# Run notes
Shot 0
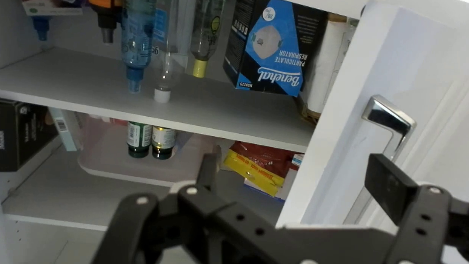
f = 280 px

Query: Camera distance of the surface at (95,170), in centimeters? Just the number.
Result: 58
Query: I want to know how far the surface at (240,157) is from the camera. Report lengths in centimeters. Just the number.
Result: 68
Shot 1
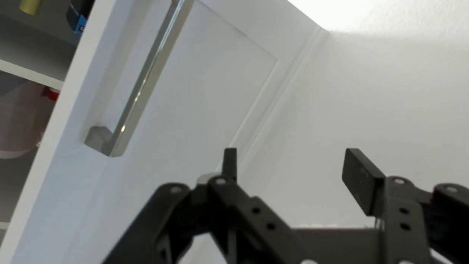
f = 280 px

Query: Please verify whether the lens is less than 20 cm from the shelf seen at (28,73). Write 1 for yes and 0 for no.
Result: 0
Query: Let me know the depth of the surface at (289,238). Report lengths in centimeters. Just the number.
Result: 8
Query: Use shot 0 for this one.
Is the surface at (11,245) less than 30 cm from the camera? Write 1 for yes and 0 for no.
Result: 0
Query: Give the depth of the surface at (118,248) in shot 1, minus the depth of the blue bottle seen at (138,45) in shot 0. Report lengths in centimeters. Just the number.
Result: -36
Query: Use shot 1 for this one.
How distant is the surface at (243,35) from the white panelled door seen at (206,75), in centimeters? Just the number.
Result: 10
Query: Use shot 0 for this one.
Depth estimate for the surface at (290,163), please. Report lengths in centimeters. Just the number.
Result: 61
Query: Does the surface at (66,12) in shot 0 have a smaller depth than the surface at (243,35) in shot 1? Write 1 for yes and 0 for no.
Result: 0
